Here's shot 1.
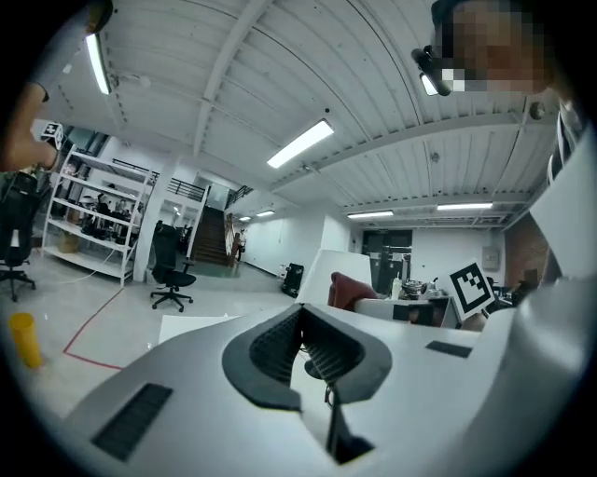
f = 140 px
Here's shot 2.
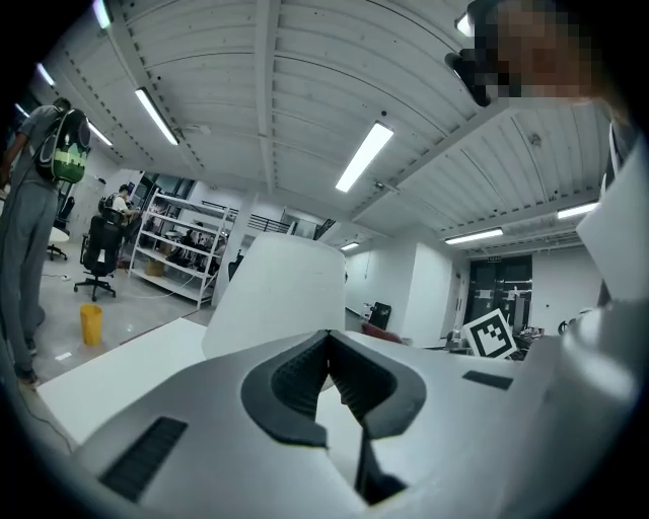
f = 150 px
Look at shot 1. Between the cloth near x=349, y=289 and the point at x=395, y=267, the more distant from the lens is the point at x=395, y=267.
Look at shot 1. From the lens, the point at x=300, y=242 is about 4.13 m away.
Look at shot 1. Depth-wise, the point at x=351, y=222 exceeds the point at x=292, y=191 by 0.81 m.
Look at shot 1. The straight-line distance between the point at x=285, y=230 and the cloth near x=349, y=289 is 4.62 m.
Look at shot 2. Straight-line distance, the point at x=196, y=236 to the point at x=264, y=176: 2.72 m.
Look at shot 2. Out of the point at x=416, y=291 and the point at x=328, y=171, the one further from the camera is the point at x=416, y=291.
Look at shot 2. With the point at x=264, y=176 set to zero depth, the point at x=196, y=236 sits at 0.61 m.
